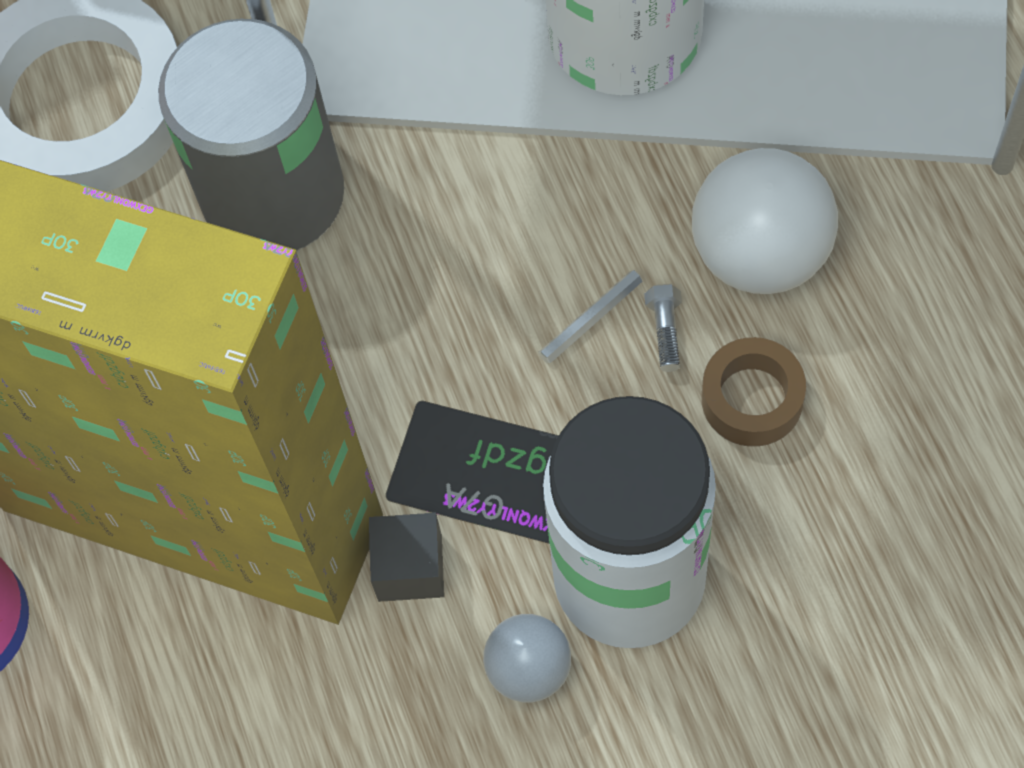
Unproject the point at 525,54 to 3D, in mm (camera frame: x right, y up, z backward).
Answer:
(7, 172, -1063)

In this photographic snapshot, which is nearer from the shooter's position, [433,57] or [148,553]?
[148,553]

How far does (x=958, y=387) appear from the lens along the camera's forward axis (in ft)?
3.225

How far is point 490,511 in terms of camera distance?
97.0cm

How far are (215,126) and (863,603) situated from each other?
1.216 ft

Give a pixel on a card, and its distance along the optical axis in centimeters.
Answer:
(474, 470), 97.9 centimeters

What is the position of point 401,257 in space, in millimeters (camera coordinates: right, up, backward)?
(-56, 64, -1027)

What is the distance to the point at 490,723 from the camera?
0.930 m

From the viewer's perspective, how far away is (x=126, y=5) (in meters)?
1.068

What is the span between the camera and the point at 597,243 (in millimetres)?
1024

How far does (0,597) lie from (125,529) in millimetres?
63

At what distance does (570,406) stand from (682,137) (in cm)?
15.6

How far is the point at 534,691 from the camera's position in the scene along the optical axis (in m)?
0.906

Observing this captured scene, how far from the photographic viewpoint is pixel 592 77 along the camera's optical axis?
3.394ft

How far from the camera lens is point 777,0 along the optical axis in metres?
1.068

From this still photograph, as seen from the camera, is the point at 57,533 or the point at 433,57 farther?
the point at 433,57

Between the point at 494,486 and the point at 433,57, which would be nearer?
the point at 494,486

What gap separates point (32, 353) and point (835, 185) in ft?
1.492
